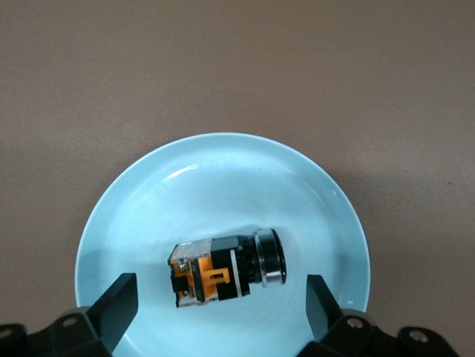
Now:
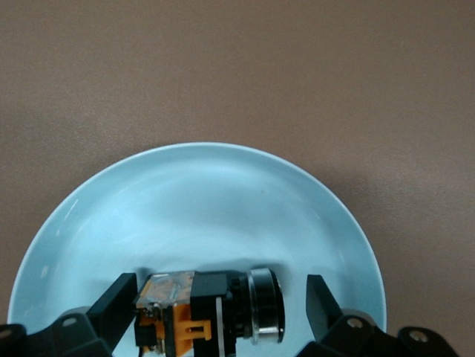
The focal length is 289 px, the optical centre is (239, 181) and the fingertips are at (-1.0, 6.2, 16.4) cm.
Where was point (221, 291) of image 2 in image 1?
[234, 245]
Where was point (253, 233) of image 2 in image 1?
[256, 203]
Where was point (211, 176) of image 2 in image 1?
[218, 161]
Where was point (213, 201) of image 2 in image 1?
[222, 181]
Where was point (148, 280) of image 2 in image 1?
[176, 247]
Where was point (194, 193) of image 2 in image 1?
[205, 176]
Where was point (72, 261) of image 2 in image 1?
[115, 240]
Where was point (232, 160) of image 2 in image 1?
[233, 146]
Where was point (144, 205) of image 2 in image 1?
[167, 190]
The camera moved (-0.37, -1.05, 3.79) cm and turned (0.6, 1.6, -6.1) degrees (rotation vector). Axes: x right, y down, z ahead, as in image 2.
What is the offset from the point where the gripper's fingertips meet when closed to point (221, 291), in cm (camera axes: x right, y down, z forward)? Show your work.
In image 1: (234, 245)
Lens distortion: small
Without the rotation = (234, 245) rotated by (-0.6, -1.6, 6.1) degrees = (219, 247)
Shift in y = 247 - 291 = -44 px
Pixels from centre = 247 - 181 = 66 px
Depth = (focal length * move down - pixels from centre * move ahead) / shift = (289 * (-1.05) - 66 * 3.79) / (-44) = (-303.45 - 250.14) / (-44) = -553.59 / (-44) = 12.6 cm
Right of the camera = (x - centre x) * depth / focal length = (221 - 239) * 12.6 / 289 = -0.8 cm
Down from the camera = (y - centre y) * depth / focal length = (291 - 181) * 12.6 / 289 = 4.8 cm
Offset = (right, down, depth) - fingertips = (-0.8, 4.8, 12.6) - (-1.0, 6.2, 16.4) = (0.2, -1.4, -3.8) cm
Would closing now pinch that exact spot? maybe
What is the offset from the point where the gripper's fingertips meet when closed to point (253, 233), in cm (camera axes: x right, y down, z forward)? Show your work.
In image 1: (256, 203)
Lens distortion: small
Without the rotation = (256, 203) rotated by (-0.6, -1.6, 6.1) degrees = (245, 207)
Shift in y = 207 - 233 = -26 px
Pixels from centre = 207 - 181 = 26 px
Depth = (focal length * move down - pixels from centre * move ahead) / shift = (289 * (-1.05) - 26 * 3.79) / (-26) = (-303.45 - 98.54) / (-26) = -401.99 / (-26) = 15.5 cm
Right of the camera = (x - centre x) * depth / focal length = (253 - 239) * 15.5 / 289 = 0.8 cm
Down from the camera = (y - centre y) * depth / focal length = (233 - 181) * 15.5 / 289 = 2.8 cm
Offset = (right, down, depth) - fingertips = (0.8, 2.8, 15.5) - (-1.0, 6.2, 16.4) = (1.8, -3.4, -0.9) cm
Would closing now pinch that exact spot? no
